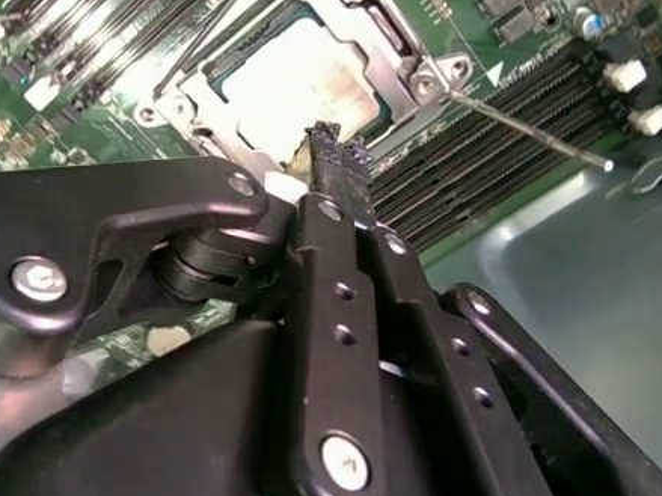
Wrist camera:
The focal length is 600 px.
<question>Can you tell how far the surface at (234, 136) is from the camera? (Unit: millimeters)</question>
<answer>Approximately 205 millimeters.</answer>
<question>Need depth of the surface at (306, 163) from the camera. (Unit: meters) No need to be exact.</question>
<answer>Roughly 0.15 meters from the viewpoint.</answer>
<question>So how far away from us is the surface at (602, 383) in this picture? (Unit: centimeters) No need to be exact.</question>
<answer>The camera is 18 centimeters from the surface at (602, 383).</answer>
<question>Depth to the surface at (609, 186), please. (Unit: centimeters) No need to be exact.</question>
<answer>Its depth is about 22 centimeters.</answer>
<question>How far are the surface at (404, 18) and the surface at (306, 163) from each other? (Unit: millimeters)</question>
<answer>Around 70 millimeters.</answer>
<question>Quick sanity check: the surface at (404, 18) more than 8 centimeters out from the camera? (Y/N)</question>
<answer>Y</answer>
